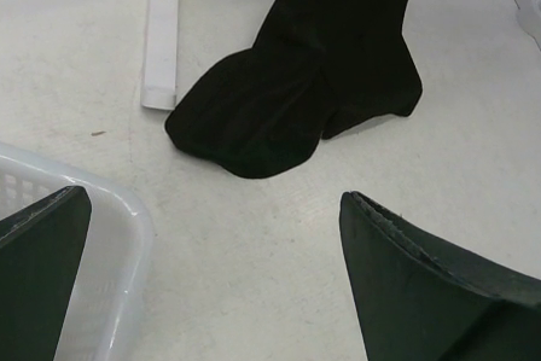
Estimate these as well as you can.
How far does the TCP still need to travel forward to reach the level of the black fabric at <329, 67>? Tell me briefly. Answer: Something like 290 millimetres.
How far is it, along the gripper's heading, from the fingertips to the white basket at <6, 176>? Tell me briefly. Answer: Approx. 82 millimetres.
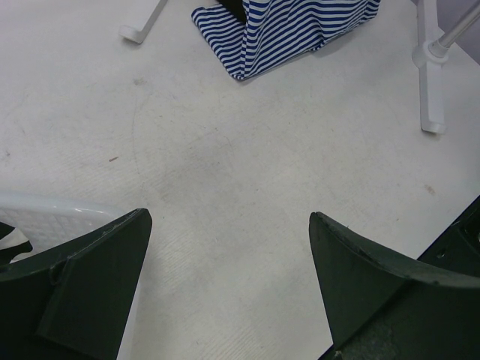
How far does the TCP still need to travel forward to reach the level of the striped cloth at <282, 29>? Tell me briefly. Answer: Something like 390 millimetres.
How far is it, along the gripper's heading, from the fingertips to the white basket at <50, 221>? Tell me briefly. Answer: Approx. 62 millimetres.
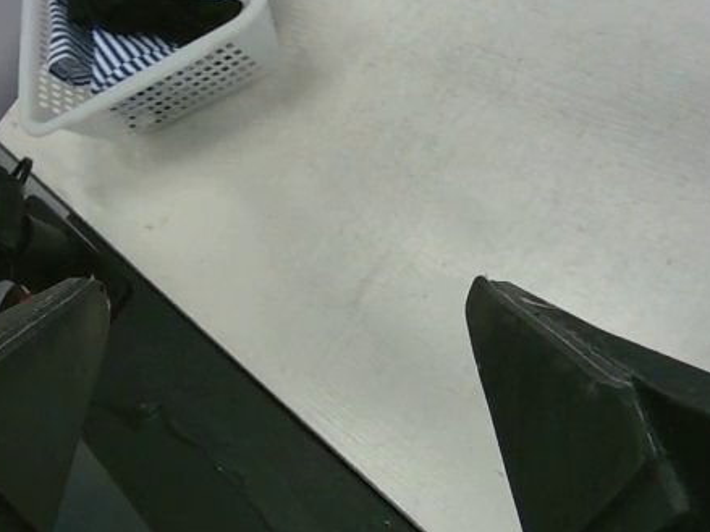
How far does the TCP still need to travel forward to reach the level of the white basket at <232, 55>? Tell me briefly. Answer: Something like 363 millimetres.
